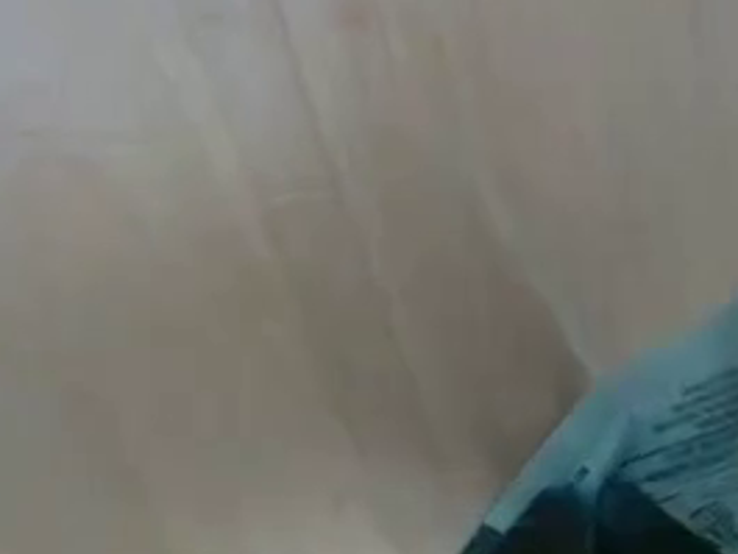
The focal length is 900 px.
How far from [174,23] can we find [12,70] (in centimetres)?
1.6

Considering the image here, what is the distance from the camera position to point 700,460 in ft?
0.325

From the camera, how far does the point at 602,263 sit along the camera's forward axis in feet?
0.304

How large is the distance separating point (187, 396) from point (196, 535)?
1.8cm

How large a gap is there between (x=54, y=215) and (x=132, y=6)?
0.022 metres

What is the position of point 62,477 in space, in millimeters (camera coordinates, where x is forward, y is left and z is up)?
(103, 34, -23)

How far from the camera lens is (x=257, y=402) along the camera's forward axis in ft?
0.326

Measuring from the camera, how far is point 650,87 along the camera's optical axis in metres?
0.087

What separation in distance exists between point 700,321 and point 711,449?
0.051 feet

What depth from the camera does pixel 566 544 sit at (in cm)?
8.3

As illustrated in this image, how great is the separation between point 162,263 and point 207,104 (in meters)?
0.017

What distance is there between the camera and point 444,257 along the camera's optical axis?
9.3 centimetres

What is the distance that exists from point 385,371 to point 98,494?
0.036 m

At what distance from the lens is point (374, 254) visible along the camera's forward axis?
94 mm

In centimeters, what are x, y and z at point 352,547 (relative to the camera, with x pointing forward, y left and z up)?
(10.4, 0.2, -3.2)

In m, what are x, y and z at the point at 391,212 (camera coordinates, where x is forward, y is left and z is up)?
(0.092, -0.003, 0.006)

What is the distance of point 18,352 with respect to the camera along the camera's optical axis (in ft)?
0.325

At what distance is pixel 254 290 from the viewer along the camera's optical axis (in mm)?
96
